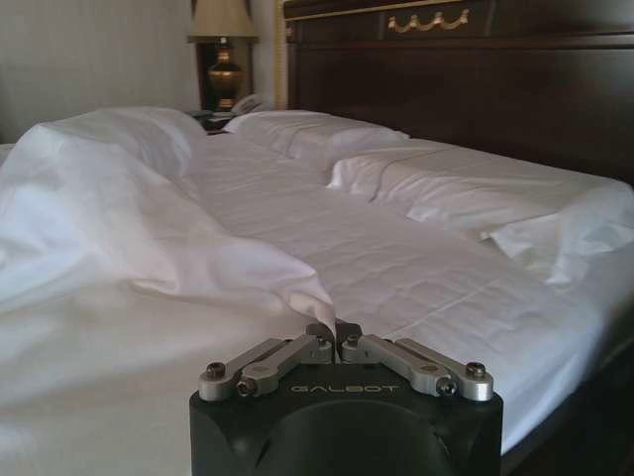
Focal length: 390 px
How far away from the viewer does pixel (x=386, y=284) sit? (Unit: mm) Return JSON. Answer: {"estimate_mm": 680}
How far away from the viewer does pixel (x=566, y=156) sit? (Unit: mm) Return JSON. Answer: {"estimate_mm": 1068}
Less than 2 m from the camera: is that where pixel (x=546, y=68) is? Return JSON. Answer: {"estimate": true}
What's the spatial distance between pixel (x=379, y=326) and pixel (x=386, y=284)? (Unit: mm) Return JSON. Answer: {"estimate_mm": 122}
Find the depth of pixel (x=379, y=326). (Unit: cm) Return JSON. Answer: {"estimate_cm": 57.3}
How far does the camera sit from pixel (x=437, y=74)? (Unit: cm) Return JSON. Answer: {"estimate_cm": 135.0}
